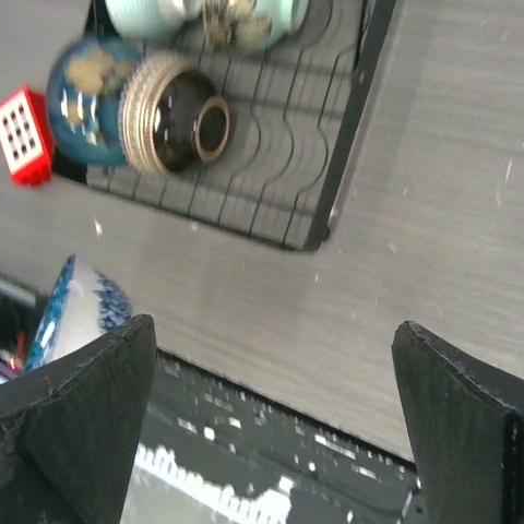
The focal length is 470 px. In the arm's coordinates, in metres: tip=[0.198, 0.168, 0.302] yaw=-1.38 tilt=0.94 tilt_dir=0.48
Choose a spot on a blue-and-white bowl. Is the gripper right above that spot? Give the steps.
Blue-and-white bowl: pixel (74, 322)
Spot straight below the gripper: (397, 291)
Error right in the picture ≈ -0.153 m
Error up in the picture ≈ -0.011 m
Picture right, in the arm's axes = (cos(yaw), sin(yaw)) = (cos(-1.38), sin(-1.38)) = (0.190, -0.982)
Picture up, in the arm's axes = (-sin(yaw), cos(yaw)) = (0.982, 0.190)
Move = error right × picture right + error up × picture up = -0.153 × (0.190, -0.982) + (-0.011) × (0.982, 0.190) = (-0.040, 0.148) m
Target = tip + move = (0.198, 0.168) + (-0.040, 0.148) = (0.158, 0.316) m
Distance to move = √((-0.040)² + 0.148²) = 0.153 m
Lined up (within 0.02 m)? 0.153 ≥ 0.02, so no
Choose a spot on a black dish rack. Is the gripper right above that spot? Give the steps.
Black dish rack: pixel (263, 193)
Spot straight below the gripper: (397, 291)
Error right in the picture ≈ -0.129 m
Error up in the picture ≈ 0.096 m
Picture right, in the arm's axes = (cos(yaw), sin(yaw)) = (cos(-1.38), sin(-1.38)) = (0.190, -0.982)
Picture up, in the arm's axes = (-sin(yaw), cos(yaw)) = (0.982, 0.190)
Move = error right × picture right + error up × picture up = -0.129 × (0.190, -0.982) + 0.096 × (0.982, 0.190) = (0.070, 0.145) m
Target = tip + move = (0.198, 0.168) + (0.070, 0.145) = (0.268, 0.313) m
Distance to move = √(0.070² + 0.145²) = 0.161 m
Lined up (within 0.02 m)? 0.161 ≥ 0.02, so no
